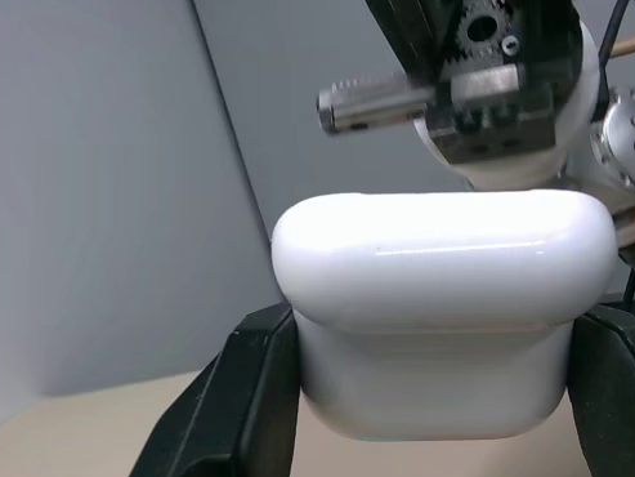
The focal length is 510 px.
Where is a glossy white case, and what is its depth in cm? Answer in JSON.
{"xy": [437, 302], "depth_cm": 7.4}
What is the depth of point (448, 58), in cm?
14.4
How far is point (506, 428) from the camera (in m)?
0.091
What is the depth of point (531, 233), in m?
0.072
